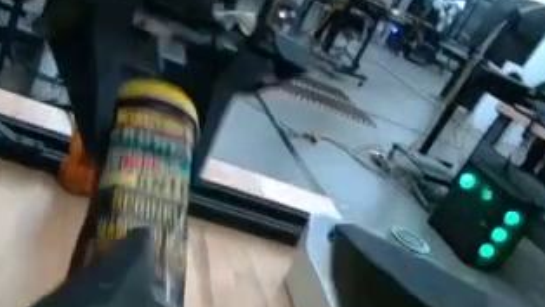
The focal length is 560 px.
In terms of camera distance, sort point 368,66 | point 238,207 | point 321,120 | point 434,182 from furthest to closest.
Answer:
point 368,66 > point 321,120 > point 434,182 > point 238,207

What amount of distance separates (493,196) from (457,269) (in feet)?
1.621

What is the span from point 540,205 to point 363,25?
9.096 ft

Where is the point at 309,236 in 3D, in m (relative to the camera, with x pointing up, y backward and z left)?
(-0.094, -0.647, -0.039)

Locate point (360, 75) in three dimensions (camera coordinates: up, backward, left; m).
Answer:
(0.766, -5.743, -0.831)

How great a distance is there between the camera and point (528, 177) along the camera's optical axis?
3.587m

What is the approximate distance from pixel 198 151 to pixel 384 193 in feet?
12.301

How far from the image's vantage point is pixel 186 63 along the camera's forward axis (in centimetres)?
30.8

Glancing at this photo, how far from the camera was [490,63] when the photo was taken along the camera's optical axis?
399.5 centimetres

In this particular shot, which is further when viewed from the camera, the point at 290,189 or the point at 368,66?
the point at 368,66

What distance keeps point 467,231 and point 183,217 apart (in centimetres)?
360.8

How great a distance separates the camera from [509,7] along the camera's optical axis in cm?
399.8

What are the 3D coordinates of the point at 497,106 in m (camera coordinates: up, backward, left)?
(0.298, -3.866, -1.409)

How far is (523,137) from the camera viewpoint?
3.767 metres

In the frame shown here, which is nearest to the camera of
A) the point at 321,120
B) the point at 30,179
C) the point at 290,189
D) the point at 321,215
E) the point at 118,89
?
the point at 118,89

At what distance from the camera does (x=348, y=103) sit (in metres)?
5.532

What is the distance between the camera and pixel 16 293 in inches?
17.09

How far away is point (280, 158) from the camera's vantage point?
357.7cm

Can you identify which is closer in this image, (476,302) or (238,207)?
(476,302)

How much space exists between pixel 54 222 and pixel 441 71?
5.433 metres

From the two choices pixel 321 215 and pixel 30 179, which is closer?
pixel 30 179

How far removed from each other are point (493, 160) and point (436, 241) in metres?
0.628

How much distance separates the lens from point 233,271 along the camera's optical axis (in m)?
0.626
